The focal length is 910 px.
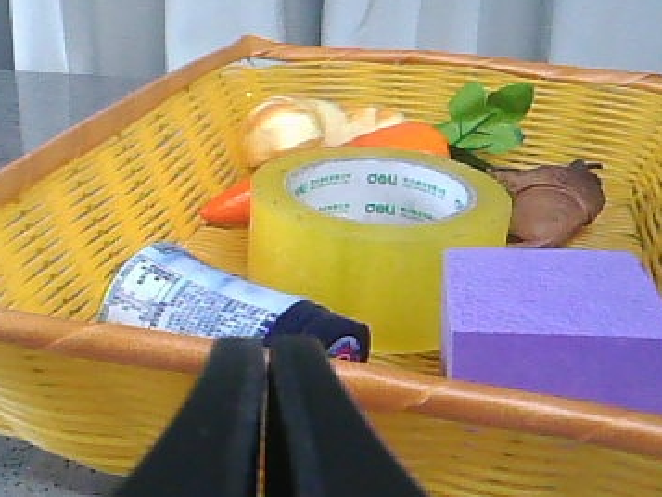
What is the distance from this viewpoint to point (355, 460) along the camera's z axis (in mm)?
85

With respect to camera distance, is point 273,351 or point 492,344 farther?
point 492,344

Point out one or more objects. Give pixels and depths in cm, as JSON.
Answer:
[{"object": "dark cap", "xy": [318, 323], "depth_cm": 28.8}, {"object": "purple foam block", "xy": [560, 323], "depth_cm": 26.3}, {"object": "yellow woven plastic basket", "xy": [12, 267], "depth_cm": 32.1}]

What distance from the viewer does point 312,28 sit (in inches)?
30.17

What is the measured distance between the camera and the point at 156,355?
226mm

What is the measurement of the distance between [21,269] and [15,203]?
2.5 centimetres

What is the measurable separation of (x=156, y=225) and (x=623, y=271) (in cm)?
21.3

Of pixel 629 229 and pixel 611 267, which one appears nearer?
pixel 611 267

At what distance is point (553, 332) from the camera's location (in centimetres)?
25.9

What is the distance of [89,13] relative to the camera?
77.1 centimetres

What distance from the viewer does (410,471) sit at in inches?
9.36

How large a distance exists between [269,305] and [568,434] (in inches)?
4.23

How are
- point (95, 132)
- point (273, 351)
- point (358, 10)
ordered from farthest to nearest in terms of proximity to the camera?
point (358, 10)
point (95, 132)
point (273, 351)

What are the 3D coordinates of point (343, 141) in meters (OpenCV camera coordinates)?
(0.007, -0.061, 0.520)

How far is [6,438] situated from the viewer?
0.315 metres

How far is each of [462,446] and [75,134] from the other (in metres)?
0.224

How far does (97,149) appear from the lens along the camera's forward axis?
387 mm

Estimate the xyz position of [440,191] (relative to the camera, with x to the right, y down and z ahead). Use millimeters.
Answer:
(48, -25, 410)
